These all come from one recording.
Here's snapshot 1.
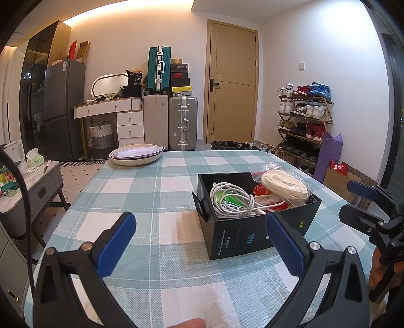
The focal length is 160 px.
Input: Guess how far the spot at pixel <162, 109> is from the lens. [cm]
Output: about 169.5 cm
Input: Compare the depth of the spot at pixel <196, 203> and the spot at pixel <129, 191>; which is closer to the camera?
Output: the spot at pixel <196, 203>
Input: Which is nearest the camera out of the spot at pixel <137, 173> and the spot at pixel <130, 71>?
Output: the spot at pixel <137, 173>
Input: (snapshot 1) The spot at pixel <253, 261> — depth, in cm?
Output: about 17.7 cm
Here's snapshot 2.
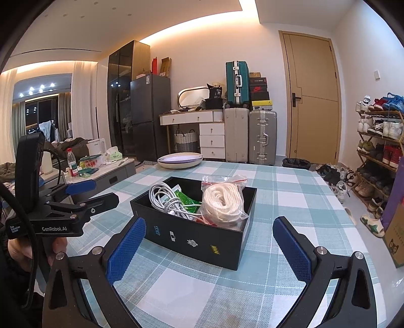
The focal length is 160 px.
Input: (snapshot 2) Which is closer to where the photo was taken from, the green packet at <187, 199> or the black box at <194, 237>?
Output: the black box
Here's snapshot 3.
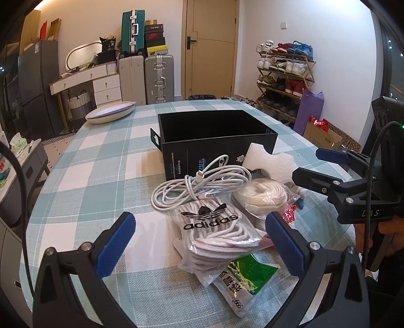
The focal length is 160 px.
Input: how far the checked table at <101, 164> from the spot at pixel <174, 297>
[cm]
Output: about 26.4 cm
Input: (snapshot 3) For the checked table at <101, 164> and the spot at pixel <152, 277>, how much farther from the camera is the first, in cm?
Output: about 14.0 cm
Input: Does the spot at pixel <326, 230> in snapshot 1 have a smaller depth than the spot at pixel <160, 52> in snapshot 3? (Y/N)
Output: Y
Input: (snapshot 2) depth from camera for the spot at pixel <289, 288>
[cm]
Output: about 13.8 cm
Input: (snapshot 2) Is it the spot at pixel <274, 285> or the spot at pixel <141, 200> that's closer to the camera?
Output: the spot at pixel <274, 285>
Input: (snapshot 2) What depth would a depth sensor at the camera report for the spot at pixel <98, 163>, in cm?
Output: about 103.4 cm
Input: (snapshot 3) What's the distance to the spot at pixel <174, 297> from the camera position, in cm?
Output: about 10.6 cm
